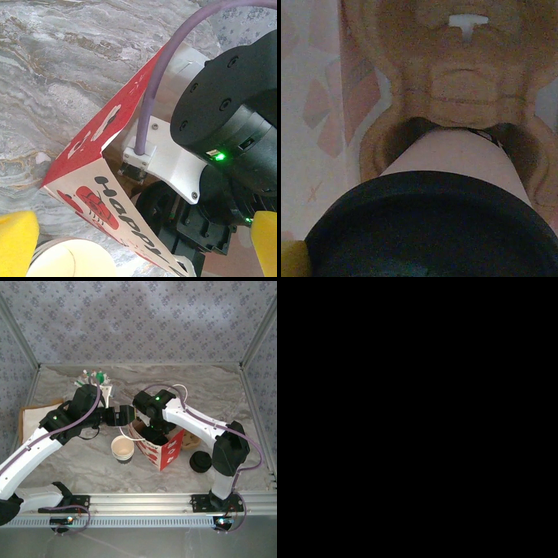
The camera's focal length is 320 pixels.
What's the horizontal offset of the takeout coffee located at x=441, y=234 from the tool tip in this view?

left: 0.5 centimeters

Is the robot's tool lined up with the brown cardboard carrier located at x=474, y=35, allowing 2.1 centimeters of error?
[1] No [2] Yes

1

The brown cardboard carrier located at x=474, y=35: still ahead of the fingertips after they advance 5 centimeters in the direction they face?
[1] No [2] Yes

2

